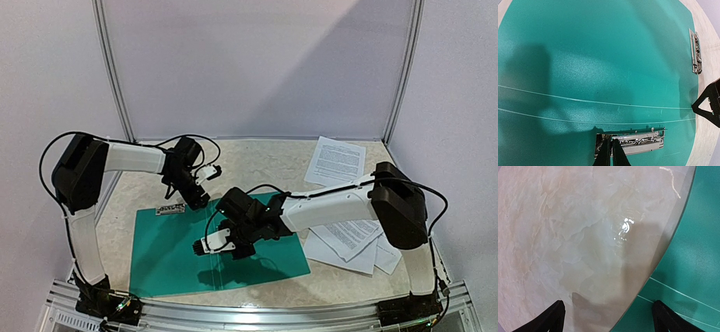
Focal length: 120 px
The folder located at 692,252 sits 8.7 centimetres from the gripper's fingertips.
